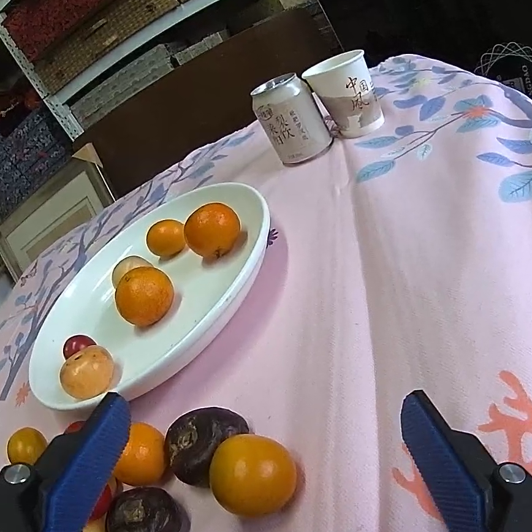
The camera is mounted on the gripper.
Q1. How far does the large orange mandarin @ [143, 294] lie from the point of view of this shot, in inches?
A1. 10.6 in from the camera.

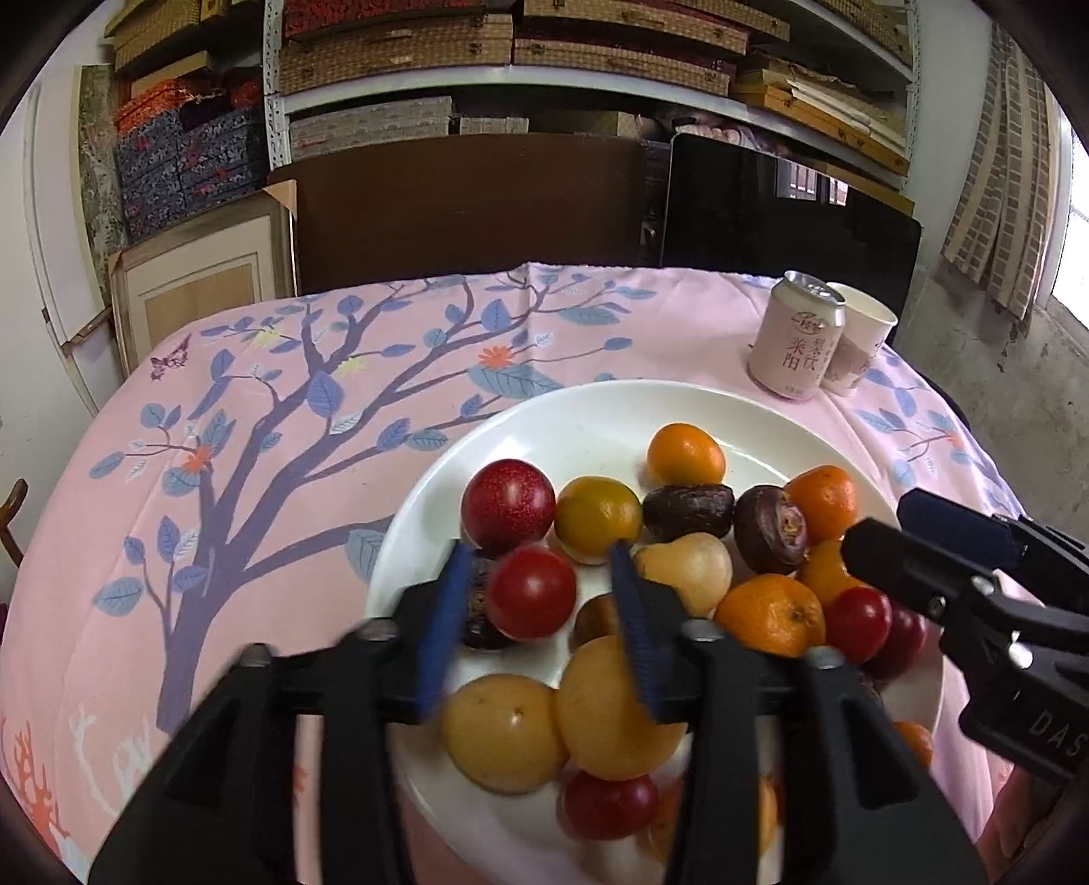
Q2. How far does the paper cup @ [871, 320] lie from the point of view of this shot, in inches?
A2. 9.6 in from the camera.

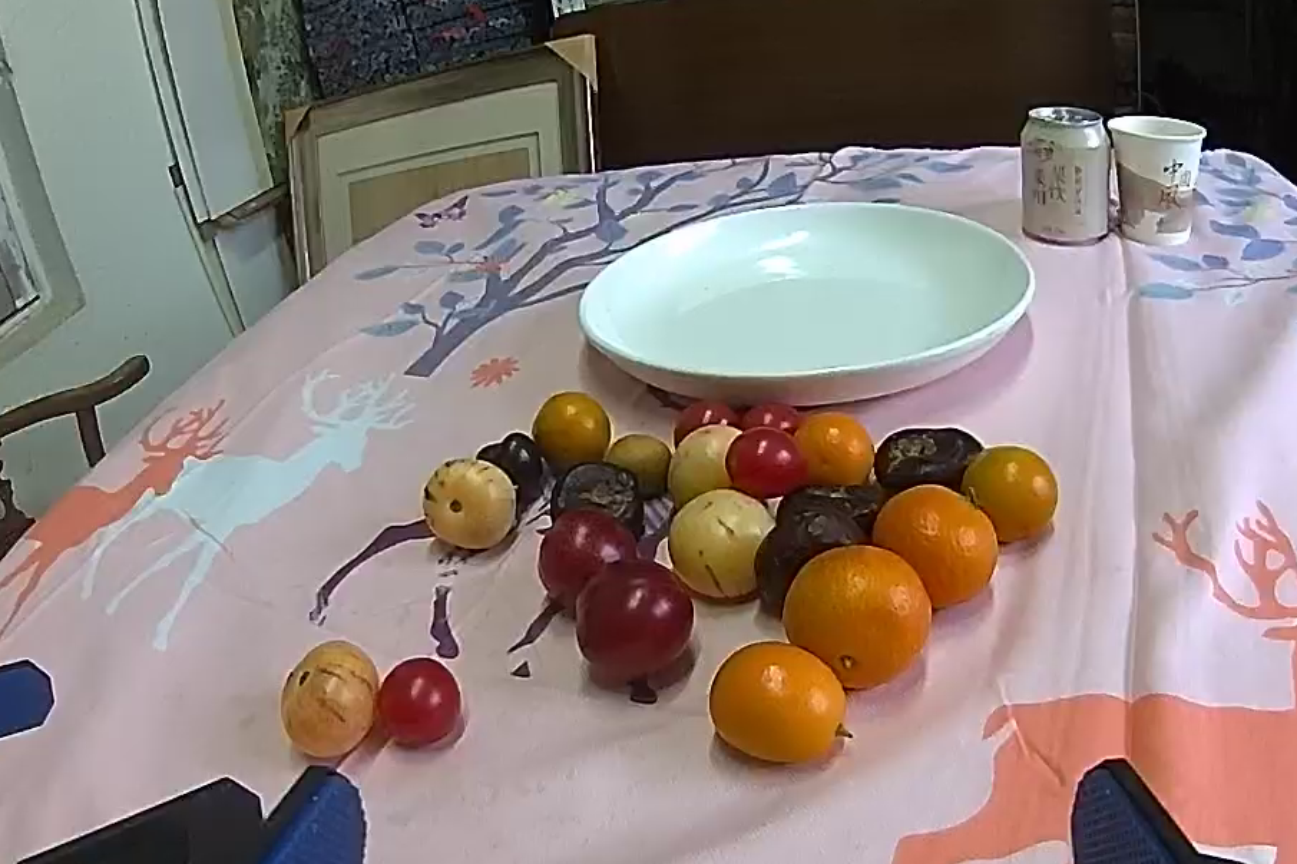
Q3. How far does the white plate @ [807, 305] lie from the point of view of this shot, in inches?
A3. 20.5 in from the camera.

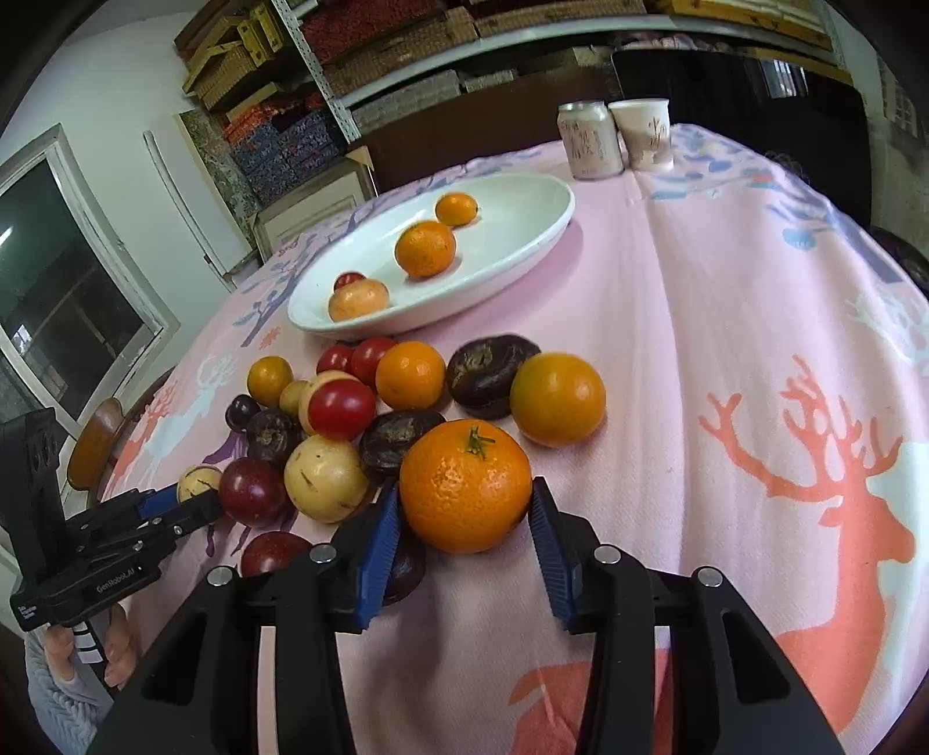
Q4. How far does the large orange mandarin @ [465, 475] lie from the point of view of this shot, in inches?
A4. 4.0 in from the camera.

